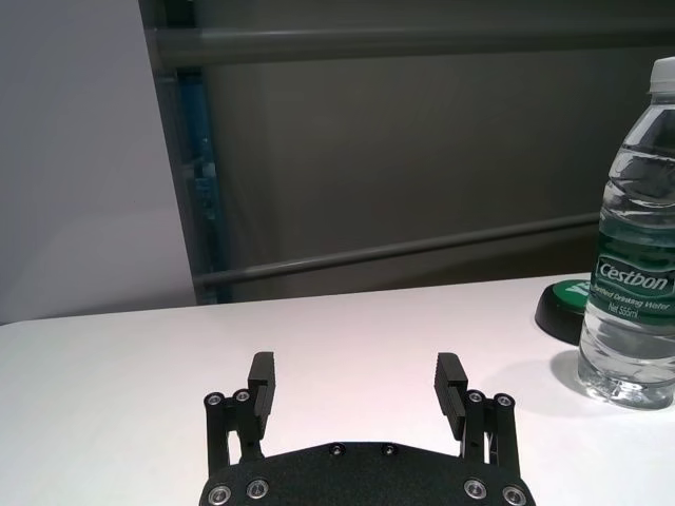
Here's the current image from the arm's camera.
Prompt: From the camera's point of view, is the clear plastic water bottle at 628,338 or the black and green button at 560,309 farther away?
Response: the black and green button

